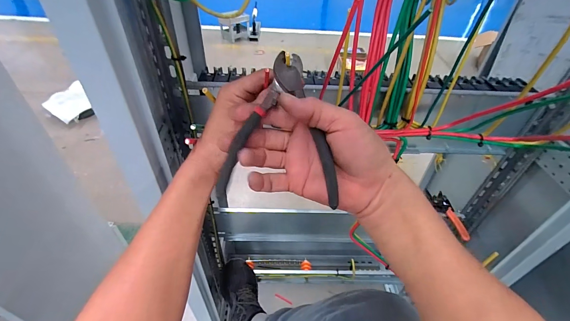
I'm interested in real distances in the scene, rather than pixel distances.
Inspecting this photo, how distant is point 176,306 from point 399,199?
242 millimetres

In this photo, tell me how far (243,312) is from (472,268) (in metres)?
0.661

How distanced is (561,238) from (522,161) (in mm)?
156

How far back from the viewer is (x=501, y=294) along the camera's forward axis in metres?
0.236

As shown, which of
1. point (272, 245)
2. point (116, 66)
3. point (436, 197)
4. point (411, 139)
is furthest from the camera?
point (272, 245)

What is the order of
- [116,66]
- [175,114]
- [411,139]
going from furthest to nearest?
1. [411,139]
2. [175,114]
3. [116,66]

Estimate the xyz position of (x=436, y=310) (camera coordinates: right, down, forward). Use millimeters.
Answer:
(131, 129, 242)

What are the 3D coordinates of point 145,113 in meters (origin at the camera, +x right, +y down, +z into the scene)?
(-0.159, -0.053, 0.319)

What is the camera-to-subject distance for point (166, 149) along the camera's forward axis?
0.477 m

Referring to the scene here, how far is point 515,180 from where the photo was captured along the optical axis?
0.580m

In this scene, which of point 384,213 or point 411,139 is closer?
point 384,213

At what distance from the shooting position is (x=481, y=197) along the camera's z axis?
25.37 inches

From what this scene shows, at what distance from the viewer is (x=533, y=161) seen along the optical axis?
538 mm

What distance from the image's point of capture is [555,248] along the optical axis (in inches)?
19.46

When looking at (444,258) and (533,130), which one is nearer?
(444,258)

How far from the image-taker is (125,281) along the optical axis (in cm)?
25.3

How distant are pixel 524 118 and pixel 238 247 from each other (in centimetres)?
102.3

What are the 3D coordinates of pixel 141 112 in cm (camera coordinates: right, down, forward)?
(-16.1, -5.4, 31.4)

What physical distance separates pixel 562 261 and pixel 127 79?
817 mm

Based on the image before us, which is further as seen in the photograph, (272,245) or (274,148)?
(272,245)

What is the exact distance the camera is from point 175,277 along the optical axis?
0.923 ft

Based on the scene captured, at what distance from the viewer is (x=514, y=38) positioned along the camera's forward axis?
57.7cm

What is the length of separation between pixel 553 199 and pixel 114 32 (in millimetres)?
720
